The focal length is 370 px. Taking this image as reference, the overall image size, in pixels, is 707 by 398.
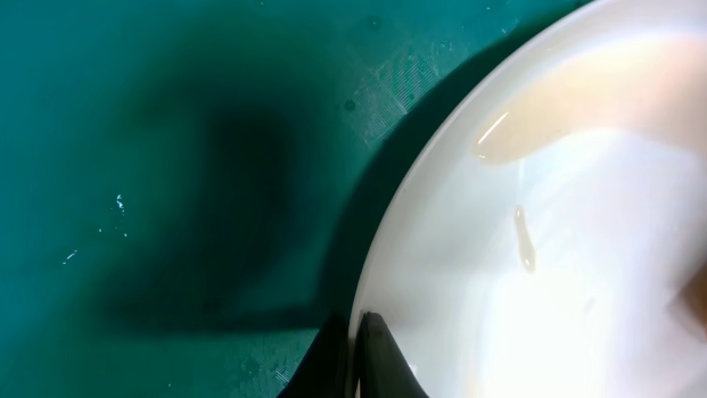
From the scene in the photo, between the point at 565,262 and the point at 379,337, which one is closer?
the point at 379,337

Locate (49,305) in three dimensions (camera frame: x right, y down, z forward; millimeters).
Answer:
(-77, 27, 93)

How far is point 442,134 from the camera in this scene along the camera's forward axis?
0.300 ft

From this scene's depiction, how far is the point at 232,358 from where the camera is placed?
0.101m

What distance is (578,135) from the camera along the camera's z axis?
0.096 m

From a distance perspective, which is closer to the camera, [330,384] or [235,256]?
[330,384]

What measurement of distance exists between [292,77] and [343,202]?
34mm

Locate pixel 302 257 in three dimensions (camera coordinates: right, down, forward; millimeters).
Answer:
(-14, 16, 98)

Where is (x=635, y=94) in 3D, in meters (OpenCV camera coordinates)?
(0.074, -0.027, 0.096)

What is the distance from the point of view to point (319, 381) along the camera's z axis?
0.061 meters

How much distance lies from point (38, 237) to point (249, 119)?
59mm

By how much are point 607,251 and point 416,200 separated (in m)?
0.060

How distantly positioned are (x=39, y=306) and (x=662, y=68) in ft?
0.562

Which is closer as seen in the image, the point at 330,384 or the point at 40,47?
the point at 330,384

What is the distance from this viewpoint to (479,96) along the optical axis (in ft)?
0.298

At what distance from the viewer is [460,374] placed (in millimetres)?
105

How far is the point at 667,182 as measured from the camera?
4.04 inches

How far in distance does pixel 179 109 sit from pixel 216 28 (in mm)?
21

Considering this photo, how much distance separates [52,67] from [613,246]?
0.151 m

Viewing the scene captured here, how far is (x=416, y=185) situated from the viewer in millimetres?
92

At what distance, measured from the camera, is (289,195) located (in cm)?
9.5
